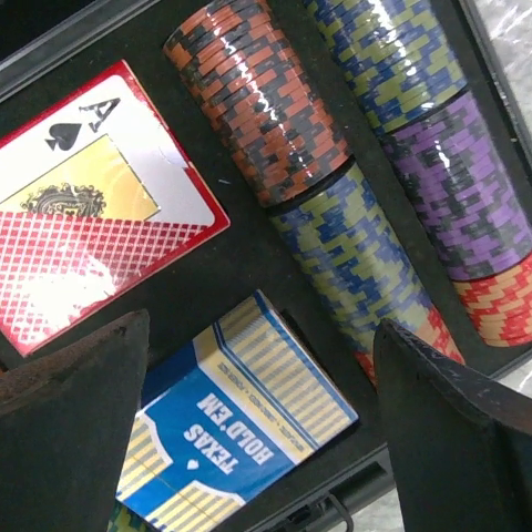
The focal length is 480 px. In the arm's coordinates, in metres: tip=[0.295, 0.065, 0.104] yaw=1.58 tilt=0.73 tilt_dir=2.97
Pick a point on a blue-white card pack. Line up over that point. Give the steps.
Blue-white card pack: at (244, 410)
Where the gripper would land: (252, 303)
Gap right in the picture ≈ -0.003 m
Gap up in the picture ≈ -0.040 m
Picture right, in the arm's axes = (cos(yaw), sin(yaw)) = (cos(1.58), sin(1.58)) = (-0.009, 1.000)
Picture up, in the arm's axes = (-sin(yaw), cos(yaw)) = (-1.000, -0.009)
Move = gap right × picture right + gap up × picture up = -0.003 × (-0.009, 1.000) + (-0.040) × (-1.000, -0.009) = (0.040, -0.003) m
Target = tip + move = (0.295, 0.065) + (0.040, -0.003) = (0.335, 0.062) m
Distance to move = √(0.040² + (-0.003)²) = 0.040 m
Already lined up (within 0.02 m)? 0.040 ≥ 0.02, so no
